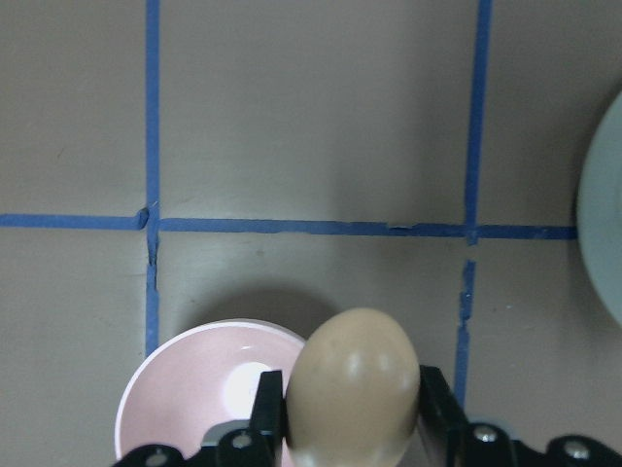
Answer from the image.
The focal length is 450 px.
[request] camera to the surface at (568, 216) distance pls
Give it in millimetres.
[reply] 336 millimetres
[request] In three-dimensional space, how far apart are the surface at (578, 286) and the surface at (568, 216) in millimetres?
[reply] 54 millimetres
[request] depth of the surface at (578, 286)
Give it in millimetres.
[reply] 341 millimetres
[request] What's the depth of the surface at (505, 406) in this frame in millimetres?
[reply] 351 millimetres
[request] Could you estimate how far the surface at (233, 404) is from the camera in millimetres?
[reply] 345 millimetres
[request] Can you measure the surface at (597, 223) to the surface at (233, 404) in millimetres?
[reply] 298 millimetres
